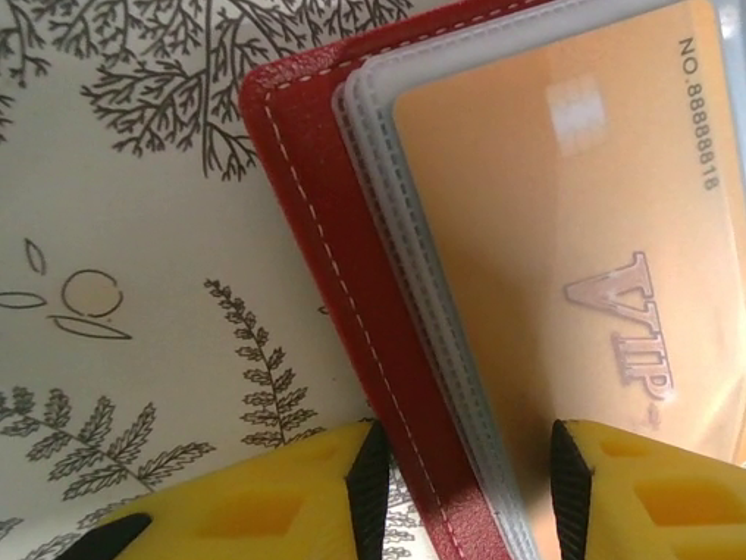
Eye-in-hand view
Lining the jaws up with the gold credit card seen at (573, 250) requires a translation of 16 mm right and 31 mm up.
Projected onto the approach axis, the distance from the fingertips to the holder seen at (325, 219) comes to 7 mm.
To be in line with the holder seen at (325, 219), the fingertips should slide 22 mm left.
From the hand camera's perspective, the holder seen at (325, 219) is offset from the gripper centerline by 37 mm up.
